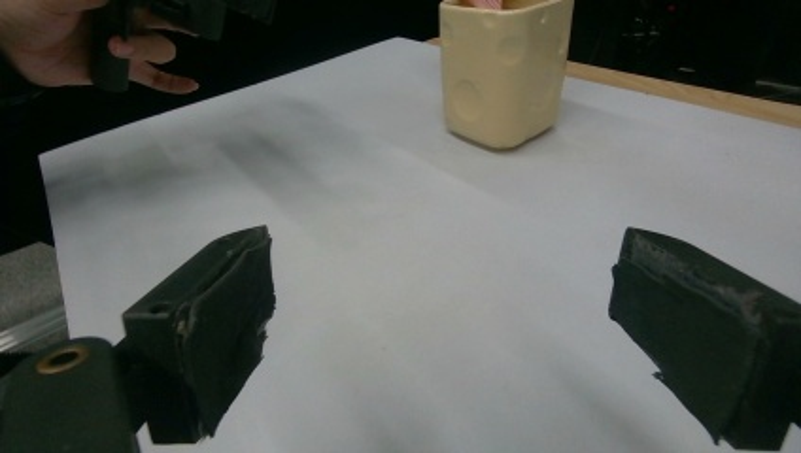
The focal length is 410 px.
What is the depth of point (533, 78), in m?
0.308
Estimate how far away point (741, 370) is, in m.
0.061
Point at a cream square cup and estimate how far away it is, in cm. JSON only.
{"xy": [505, 72], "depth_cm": 29.6}
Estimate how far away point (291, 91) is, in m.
0.513
